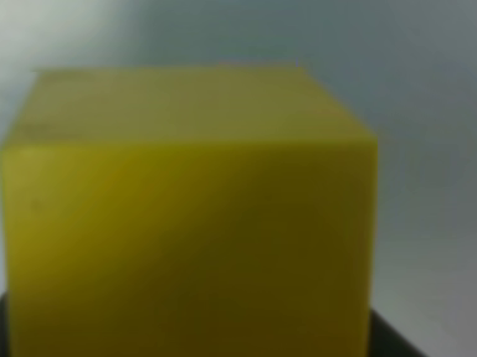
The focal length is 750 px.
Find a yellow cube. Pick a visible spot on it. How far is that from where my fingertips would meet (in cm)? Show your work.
Where the fingertips would meet: at (157, 320), depth ~ 12.0 cm
Yellow cube: at (189, 229), depth ~ 8.6 cm
Ahead = object depth - fingertip depth = 8.6 - 12.0 = -3.4 cm
Right of the fingertips ~ 0.3 cm
Down from the fingertips ~ -1.9 cm
Total distance = sqrt(ahead**2 + right**2 + down**2) = sqrt((-3.4)**2 + 0.3**2 + (-1.9)**2) = 3.9 cm
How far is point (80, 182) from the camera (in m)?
0.084
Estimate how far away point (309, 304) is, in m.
0.088
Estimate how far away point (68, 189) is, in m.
0.084
